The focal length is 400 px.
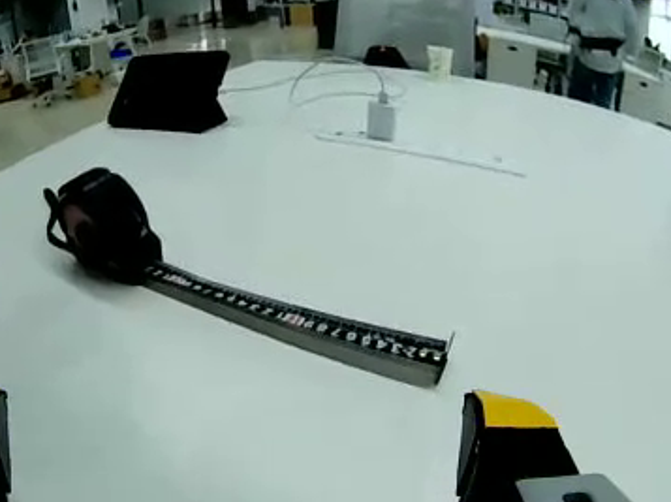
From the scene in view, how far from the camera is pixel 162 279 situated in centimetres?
28.5

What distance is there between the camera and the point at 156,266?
295 millimetres

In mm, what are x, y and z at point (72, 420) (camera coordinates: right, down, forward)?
(-147, 108, 184)

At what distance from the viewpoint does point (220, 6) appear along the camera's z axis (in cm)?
442.8

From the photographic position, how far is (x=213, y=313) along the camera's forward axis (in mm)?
271

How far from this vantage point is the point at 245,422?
20.5cm

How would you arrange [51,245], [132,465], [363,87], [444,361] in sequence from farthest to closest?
[363,87], [51,245], [444,361], [132,465]

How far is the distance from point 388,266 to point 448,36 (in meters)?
1.00

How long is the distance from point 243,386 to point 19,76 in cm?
544.2

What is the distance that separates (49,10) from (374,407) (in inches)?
249.35

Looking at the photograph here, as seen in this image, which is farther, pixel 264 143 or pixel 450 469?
pixel 264 143

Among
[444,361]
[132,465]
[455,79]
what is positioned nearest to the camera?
[132,465]

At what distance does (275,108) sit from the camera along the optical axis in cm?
67.5

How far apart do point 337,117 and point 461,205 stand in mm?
309

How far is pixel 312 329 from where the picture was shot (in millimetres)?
252

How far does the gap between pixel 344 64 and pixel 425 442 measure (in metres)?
1.04

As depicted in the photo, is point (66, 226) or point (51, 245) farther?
point (51, 245)

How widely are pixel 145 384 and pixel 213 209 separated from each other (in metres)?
0.21

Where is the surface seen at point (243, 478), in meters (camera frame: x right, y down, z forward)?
(-0.039, 0.118, 0.177)

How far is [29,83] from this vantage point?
11.374 feet

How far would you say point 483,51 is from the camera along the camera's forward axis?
2.97m

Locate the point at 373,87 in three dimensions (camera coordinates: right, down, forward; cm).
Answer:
(9.4, -34.9, 81.8)

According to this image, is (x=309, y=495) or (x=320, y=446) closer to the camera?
(x=309, y=495)
